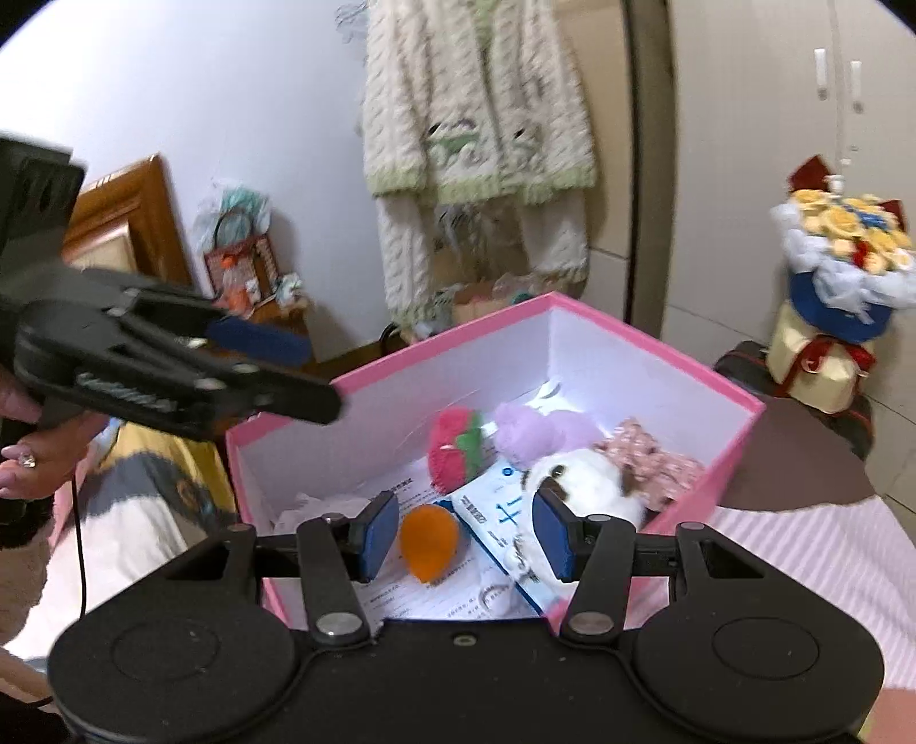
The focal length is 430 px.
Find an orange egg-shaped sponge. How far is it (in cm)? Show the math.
Position in the image: (430, 530)
Endpoints: (411, 572), (443, 507)
Span in pixels = √((443 - 411)² + (572 - 507)²) = 72 px
True span ≈ 4.8 cm
Depth = focal length · true span / span in pixels = 430 · 4.8 / 72 = 28.7 cm
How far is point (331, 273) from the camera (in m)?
1.435
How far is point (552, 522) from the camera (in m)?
0.115
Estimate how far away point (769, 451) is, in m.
0.330
